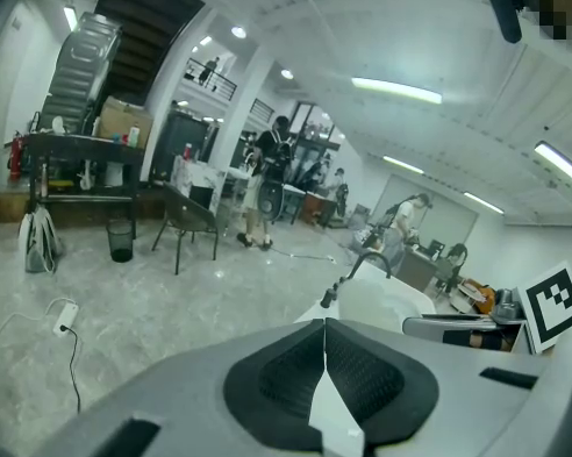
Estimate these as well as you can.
I'd like the distance from the camera to the chair at (187, 222).
a) 4.6 ft b) 3.0 ft c) 2.0 ft d) 1.4 ft
Answer:
a
From the camera's point of view, which is nearer: the spot at (483, 218) or the spot at (258, 109)?
a) the spot at (483, 218) b) the spot at (258, 109)
Answer:
a
What is the Euclidean distance between the spot at (258, 109) and the chair at (187, 222)?
a) 11.2 ft b) 16.6 ft c) 24.7 ft
Answer:
c
Need the farther of the spot at (295, 268) and the spot at (224, 269) from the camera.
a) the spot at (224, 269) b) the spot at (295, 268)
Answer:
b
How much distance separates the camera from the spot at (276, 285)?
a) 2.7 ft b) 5.6 ft
Answer:
b
What's the camera's distance to the spot at (186, 164)?
a) 26.0 ft b) 2.5 ft c) 12.0 ft d) 5.5 ft
Answer:
d
10 ft — is the spot at (288, 278) closer than that to the camera?
a) No b) Yes
Answer:
b
How far does the spot at (288, 278) sit from the spot at (483, 218)?
a) 17.5 ft b) 52.9 ft c) 25.3 ft d) 36.6 ft
Answer:
a
